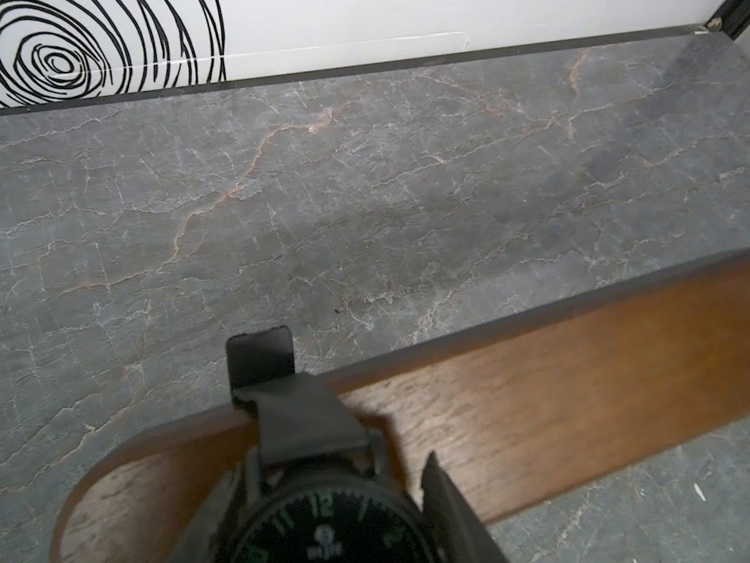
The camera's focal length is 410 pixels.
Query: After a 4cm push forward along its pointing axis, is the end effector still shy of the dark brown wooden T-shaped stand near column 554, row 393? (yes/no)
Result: no
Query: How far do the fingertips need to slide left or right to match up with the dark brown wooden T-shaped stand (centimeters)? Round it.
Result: 6cm right
